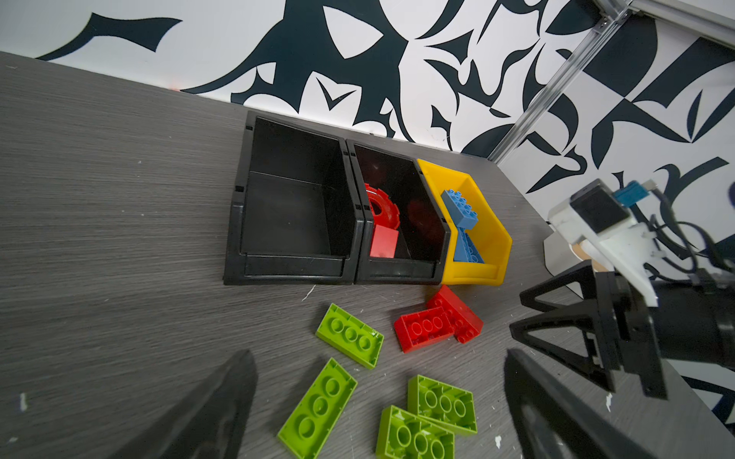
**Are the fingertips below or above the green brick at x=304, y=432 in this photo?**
Above

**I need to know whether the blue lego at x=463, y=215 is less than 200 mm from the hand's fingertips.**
No

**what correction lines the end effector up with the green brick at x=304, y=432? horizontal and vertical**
Left by 54 mm, then down by 135 mm

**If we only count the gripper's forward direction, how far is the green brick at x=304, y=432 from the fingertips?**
45 mm

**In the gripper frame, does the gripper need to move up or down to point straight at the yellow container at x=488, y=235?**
Down

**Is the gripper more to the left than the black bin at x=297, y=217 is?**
No

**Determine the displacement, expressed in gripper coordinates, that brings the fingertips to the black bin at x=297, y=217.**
Left by 100 mm, then down by 59 mm, then forward by 238 mm

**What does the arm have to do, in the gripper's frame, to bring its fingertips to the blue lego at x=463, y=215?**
Right by 130 mm, then down by 76 mm, then forward by 275 mm

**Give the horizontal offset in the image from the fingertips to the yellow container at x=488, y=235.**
Right by 181 mm

